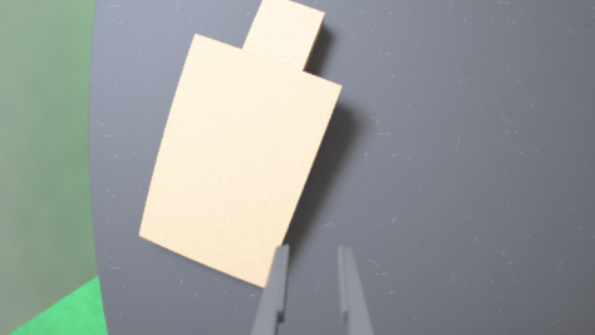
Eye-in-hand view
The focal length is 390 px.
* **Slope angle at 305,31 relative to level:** 0°
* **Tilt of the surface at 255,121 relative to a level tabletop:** 10°
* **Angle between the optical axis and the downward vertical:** 5°
